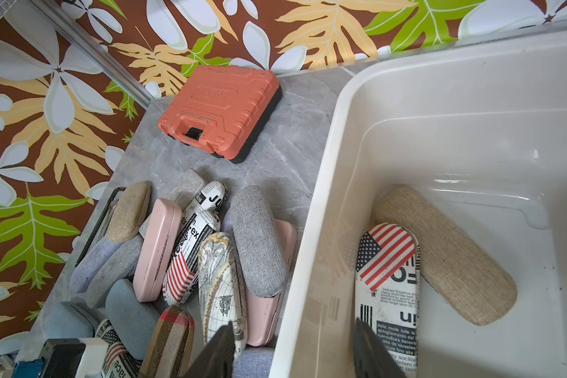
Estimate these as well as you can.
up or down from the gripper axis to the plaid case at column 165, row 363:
down
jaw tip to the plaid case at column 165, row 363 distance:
11.9 inches
